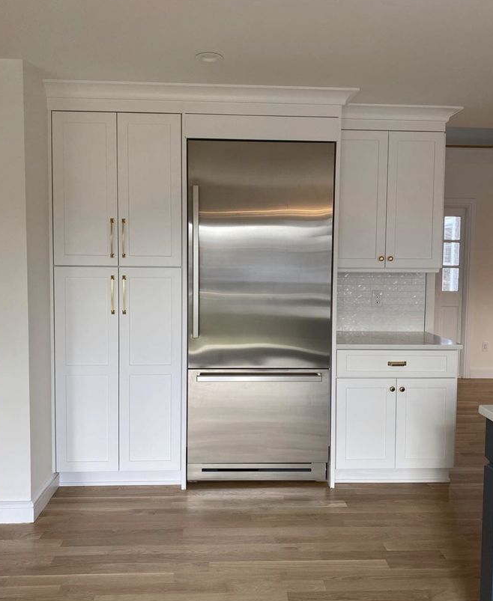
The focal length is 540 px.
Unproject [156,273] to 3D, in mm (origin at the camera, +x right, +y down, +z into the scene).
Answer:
(-553, -167, 3374)

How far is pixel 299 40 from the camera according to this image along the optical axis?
2537 millimetres

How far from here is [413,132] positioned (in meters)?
3.62

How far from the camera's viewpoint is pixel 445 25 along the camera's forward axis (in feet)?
7.70

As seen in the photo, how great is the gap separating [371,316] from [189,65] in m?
2.17

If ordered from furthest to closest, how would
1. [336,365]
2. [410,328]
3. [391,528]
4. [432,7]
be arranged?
[410,328] → [336,365] → [391,528] → [432,7]

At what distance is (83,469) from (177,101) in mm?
2349

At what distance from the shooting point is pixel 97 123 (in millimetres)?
3291

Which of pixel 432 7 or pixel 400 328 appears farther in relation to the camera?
pixel 400 328

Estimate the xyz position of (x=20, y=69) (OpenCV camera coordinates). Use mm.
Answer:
(-1174, -1199, 2850)

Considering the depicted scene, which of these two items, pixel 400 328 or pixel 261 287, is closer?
pixel 261 287

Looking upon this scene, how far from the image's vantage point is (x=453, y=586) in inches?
93.8

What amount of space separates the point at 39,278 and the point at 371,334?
7.37ft

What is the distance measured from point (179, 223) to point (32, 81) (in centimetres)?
111

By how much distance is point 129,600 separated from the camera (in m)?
2.27

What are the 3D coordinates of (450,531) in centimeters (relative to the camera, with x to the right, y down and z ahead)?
(109, 123, 289)

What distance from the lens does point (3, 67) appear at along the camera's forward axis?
9.31 feet

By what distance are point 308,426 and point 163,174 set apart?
1.82 m

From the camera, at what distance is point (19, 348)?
2913 millimetres

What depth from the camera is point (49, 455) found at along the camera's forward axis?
10.9 feet

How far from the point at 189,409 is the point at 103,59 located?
204 centimetres

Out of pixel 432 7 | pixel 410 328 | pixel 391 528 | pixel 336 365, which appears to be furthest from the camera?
pixel 410 328

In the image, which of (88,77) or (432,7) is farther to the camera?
(88,77)
